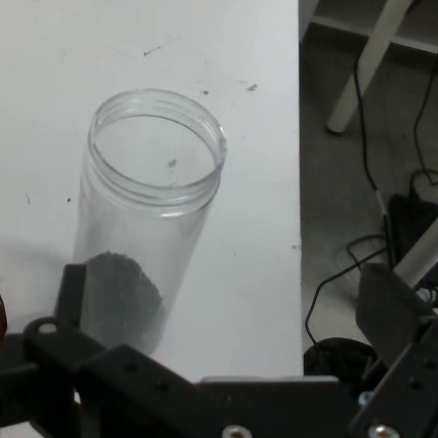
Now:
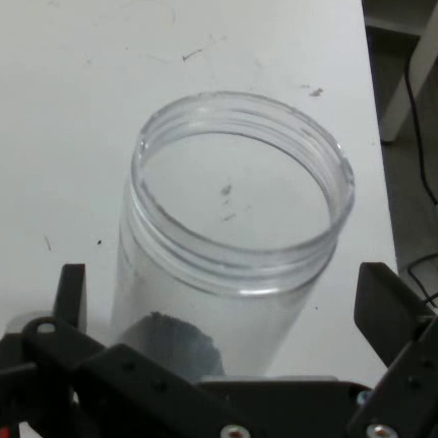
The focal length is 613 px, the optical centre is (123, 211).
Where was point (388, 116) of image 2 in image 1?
[339, 108]
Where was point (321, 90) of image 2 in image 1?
[256, 86]
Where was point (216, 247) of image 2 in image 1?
[138, 185]
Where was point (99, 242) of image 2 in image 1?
[68, 199]
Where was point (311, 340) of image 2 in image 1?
[227, 278]
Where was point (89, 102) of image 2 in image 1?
[65, 87]
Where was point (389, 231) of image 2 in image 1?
[297, 199]
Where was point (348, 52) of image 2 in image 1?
[281, 54]
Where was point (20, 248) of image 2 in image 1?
[6, 202]
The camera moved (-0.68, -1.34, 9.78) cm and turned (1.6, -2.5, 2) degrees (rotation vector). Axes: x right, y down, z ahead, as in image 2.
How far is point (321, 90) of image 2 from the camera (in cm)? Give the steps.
In image 1: (256, 86)
Lens distortion: small
With the camera's turn undone = (256, 86) rotated by (-1.6, 2.5, -2) degrees = (279, 97)
Disparity in x = 279 - 321 = -42 px
Pixels from centre = 279 - 123 = 156 px
Depth = (focal length · move right - pixels from centre · move ahead) / disparity = (613 · (-0.68) - 156 · 9.78) / (-42) = (-416.84 - 1525.68) / (-42) = -1942.52 / (-42) = 46.3 cm
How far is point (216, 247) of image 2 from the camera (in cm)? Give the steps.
In image 1: (138, 185)
Lens distortion: small
With the camera's turn undone = (138, 185) rotated by (-1.6, 2.5, -2) degrees = (164, 201)
Disparity in x = 164 - 216 = -52 px
Pixels from centre = 164 - 123 = 41 px
Depth = (focal length · move right - pixels from centre · move ahead) / disparity = (613 · (-0.68) - 41 · 9.78) / (-52) = (-416.84 - 400.98) / (-52) = -817.82 / (-52) = 15.7 cm
